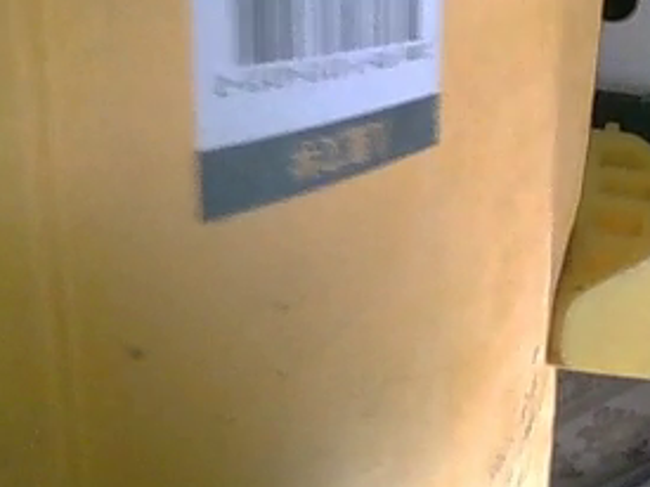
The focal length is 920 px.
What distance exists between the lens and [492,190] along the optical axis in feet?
0.383

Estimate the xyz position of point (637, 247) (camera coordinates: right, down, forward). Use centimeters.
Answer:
(6.0, 0.1, 17.4)

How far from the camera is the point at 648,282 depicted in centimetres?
17.3

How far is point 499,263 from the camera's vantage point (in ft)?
0.410

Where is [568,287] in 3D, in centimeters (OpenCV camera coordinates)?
(4.5, 0.8, 16.7)

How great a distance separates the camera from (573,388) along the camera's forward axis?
81.0 cm

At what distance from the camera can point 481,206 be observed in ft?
0.372

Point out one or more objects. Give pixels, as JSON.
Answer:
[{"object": "barcoded back cover", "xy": [126, 180]}]

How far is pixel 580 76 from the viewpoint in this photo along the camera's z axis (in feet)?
0.513

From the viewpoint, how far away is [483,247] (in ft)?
0.384

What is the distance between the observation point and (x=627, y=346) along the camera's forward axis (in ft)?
0.578
